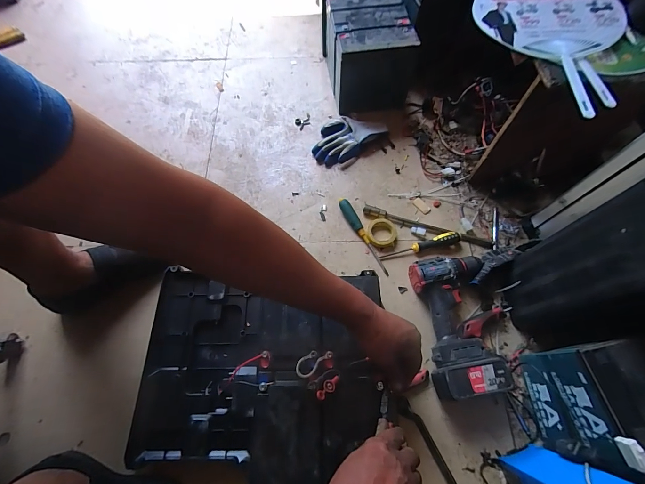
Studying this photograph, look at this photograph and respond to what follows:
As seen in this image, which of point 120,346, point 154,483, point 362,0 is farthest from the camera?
point 362,0

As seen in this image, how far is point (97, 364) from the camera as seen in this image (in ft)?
1.92

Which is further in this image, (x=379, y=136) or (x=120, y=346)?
(x=379, y=136)

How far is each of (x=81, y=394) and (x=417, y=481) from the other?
1.963ft

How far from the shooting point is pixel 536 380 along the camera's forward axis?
0.51 m

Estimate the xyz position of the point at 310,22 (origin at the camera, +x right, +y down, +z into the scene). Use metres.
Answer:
(-0.035, -0.676, 0.926)

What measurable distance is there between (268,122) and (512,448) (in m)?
0.86

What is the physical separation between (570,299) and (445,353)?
0.20 metres

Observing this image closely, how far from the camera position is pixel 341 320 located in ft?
1.29

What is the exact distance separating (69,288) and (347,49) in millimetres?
722

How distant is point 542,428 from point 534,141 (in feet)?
1.69

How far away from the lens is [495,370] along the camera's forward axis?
48.3 cm

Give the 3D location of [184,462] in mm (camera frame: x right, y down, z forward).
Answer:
(-224, 357, 488)

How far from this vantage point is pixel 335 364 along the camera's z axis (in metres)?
0.47

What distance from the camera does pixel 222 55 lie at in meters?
0.91

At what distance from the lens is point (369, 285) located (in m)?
0.52

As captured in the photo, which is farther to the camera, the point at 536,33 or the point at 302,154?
the point at 302,154

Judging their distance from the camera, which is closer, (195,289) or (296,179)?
(195,289)

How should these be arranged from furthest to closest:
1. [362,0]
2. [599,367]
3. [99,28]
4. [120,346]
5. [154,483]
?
1. [99,28]
2. [362,0]
3. [120,346]
4. [154,483]
5. [599,367]

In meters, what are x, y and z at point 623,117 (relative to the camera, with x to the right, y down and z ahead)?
(0.527, -0.218, 0.527)

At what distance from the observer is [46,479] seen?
41.1 centimetres

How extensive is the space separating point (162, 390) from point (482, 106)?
0.90 metres

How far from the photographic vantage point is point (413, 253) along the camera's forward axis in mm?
642
